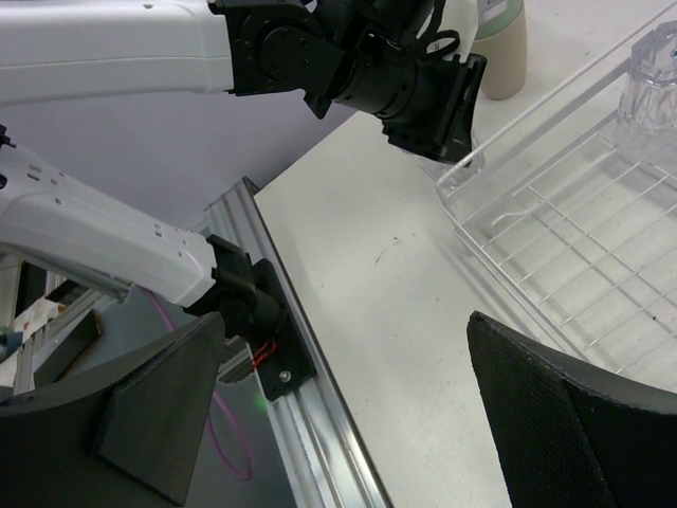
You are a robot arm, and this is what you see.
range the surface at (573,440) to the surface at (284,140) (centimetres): 68.6
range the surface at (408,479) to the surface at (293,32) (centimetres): 38.7
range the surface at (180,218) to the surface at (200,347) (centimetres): 65.8
